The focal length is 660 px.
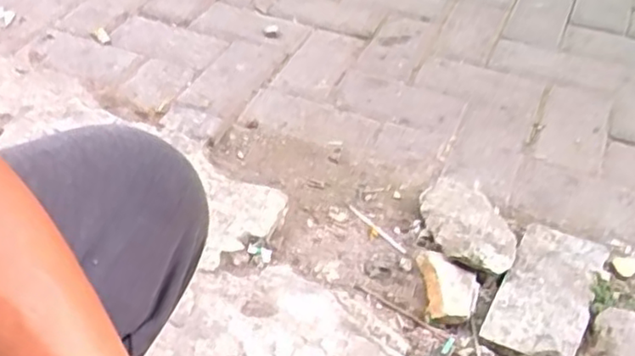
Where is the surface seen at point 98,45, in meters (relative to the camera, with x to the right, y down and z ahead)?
(-0.358, -0.217, 1.081)

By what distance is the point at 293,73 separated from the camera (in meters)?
1.04

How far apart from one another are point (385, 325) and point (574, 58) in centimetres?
63.0

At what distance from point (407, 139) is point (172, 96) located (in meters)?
0.36

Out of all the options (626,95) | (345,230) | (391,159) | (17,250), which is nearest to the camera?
(17,250)

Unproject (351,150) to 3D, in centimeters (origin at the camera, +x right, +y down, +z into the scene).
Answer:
(4.8, -3.8, 92.3)

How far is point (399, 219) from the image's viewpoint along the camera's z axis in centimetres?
85.3

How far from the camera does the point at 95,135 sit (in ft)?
1.28

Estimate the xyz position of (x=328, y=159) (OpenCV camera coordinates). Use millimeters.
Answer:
(16, -25, 920)

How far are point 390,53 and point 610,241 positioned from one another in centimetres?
45.8

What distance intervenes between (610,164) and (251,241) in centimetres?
52.1

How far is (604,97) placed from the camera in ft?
3.38

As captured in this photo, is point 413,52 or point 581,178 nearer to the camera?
point 581,178

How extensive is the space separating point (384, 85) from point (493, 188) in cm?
26.1

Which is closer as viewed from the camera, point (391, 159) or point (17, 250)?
point (17, 250)

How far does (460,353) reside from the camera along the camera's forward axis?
0.71 meters

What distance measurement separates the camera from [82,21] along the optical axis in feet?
3.67

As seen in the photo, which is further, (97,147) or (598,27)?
(598,27)

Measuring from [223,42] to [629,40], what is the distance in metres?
0.69

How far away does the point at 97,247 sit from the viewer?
36.5 cm

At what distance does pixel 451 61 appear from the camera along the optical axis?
1.07m

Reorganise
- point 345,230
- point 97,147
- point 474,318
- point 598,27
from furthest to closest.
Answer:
1. point 598,27
2. point 345,230
3. point 474,318
4. point 97,147

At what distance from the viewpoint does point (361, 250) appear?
0.81m
